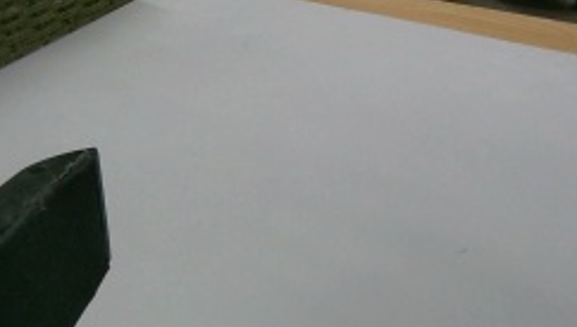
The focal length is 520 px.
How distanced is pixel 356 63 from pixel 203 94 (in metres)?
0.12

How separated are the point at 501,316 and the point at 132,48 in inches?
14.48

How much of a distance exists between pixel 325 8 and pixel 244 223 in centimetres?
27.4

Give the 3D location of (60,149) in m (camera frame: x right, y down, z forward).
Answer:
(-0.154, -0.010, 0.355)

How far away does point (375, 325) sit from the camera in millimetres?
230

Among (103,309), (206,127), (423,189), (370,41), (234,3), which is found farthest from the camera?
(234,3)

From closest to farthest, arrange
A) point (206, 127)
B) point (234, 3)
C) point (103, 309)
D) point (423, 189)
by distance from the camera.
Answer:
point (103, 309), point (423, 189), point (206, 127), point (234, 3)

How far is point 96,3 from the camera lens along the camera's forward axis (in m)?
0.51

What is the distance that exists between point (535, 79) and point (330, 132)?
0.508 ft

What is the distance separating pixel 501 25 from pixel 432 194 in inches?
10.15

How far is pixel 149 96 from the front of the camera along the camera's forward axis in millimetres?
396

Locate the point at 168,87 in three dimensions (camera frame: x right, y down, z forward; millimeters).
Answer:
(-93, -60, 403)

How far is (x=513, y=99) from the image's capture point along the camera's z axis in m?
0.35

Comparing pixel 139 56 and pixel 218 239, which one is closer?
pixel 218 239

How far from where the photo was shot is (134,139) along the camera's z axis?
0.35 meters

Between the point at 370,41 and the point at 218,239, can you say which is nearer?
the point at 218,239

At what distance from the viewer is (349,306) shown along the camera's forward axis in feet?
0.79

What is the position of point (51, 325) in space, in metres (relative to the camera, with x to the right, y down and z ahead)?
(-0.034, 0.024, 0.078)

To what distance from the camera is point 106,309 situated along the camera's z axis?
0.825ft

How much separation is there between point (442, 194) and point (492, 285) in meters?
0.06

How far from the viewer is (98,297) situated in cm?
25.7

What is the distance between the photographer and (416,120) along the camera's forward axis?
0.34 meters
